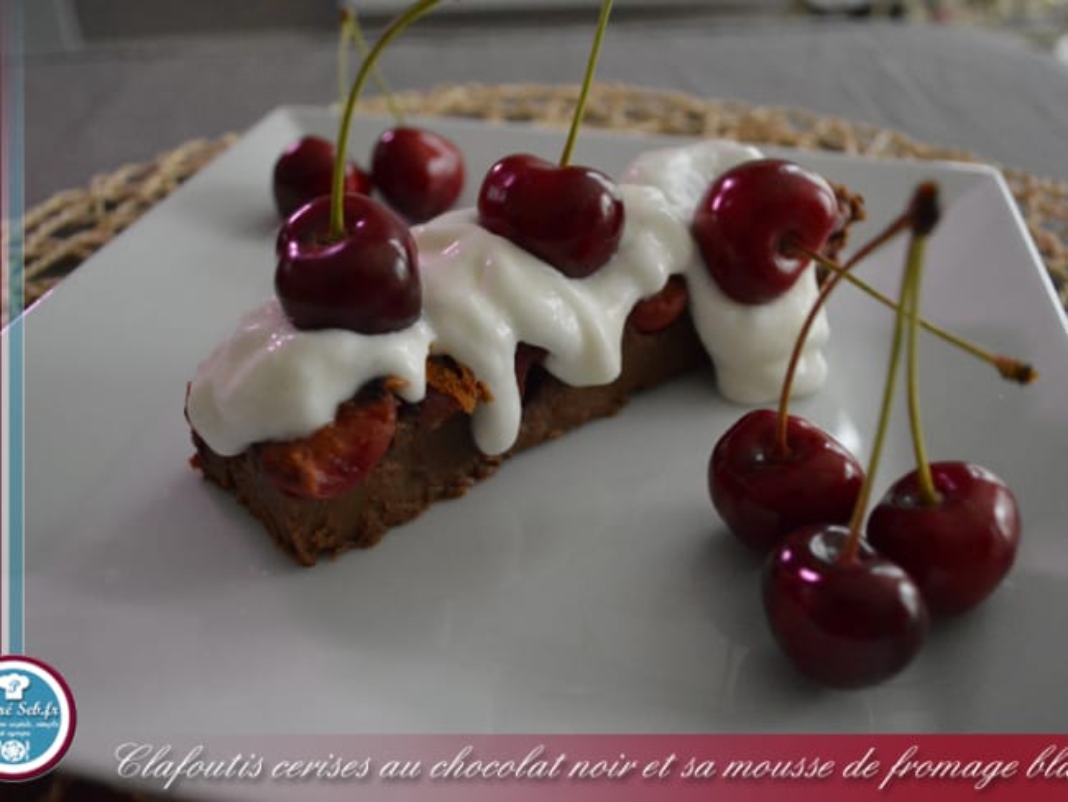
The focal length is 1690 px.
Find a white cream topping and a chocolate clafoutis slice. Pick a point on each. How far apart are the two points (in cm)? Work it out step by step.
White cream topping: pixel (511, 314), depth ≈ 27.1 cm
Chocolate clafoutis slice: pixel (487, 364), depth ≈ 26.7 cm
Gap in the image plane ≈ 0.9 cm
Depth gap = 27.1 - 26.7 = 0.4 cm
Total distance = √(gap in the image plane² + depth gap²) = √(0.9² + 0.4²) = 1.0 cm
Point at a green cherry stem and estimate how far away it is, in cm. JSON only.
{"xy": [891, 382], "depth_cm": 23.1}
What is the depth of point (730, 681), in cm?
24.2
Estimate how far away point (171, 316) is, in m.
0.323
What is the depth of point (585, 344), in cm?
28.2
